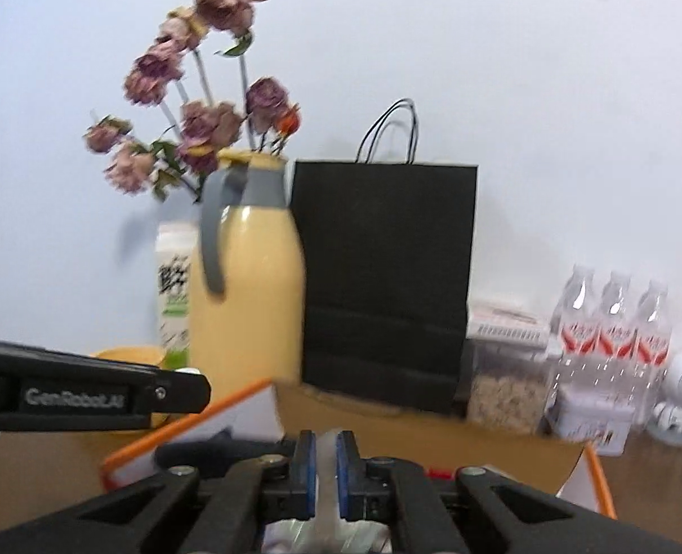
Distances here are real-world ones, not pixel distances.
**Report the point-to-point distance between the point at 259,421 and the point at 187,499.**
339 mm.

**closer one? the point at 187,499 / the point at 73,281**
The point at 187,499.

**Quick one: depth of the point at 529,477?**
326 mm.

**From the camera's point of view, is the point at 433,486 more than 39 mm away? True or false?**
True.

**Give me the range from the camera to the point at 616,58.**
496 mm.

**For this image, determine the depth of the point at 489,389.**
475 mm.

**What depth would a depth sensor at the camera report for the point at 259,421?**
395 mm.

